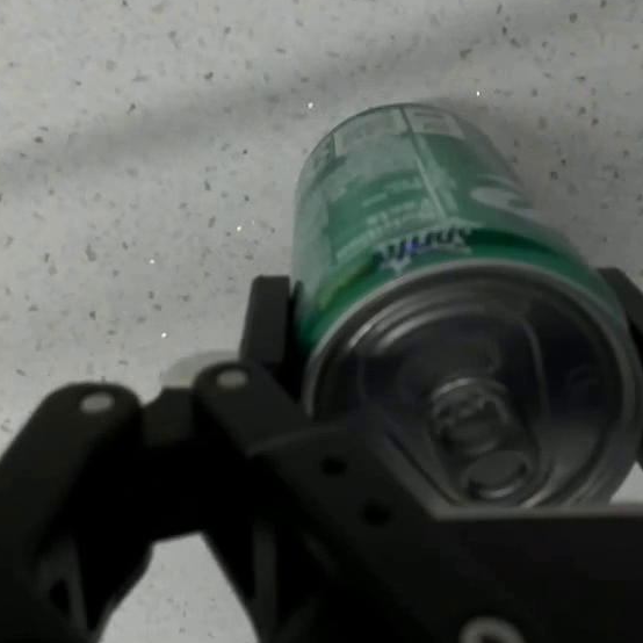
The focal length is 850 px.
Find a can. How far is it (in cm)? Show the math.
Position in the image: (461, 325)
Edges: (294, 313), (614, 297)
Size in pixels = √((614 - 294)² + (313 - 297)²) = 320 px
Real size ≈ 5.2 cm
Depth = focal length · real size / size in pixels = 850 · 5.2 / 320 = 13.8 cm
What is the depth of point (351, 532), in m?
0.082
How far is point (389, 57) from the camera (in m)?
0.234
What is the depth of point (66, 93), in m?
0.233
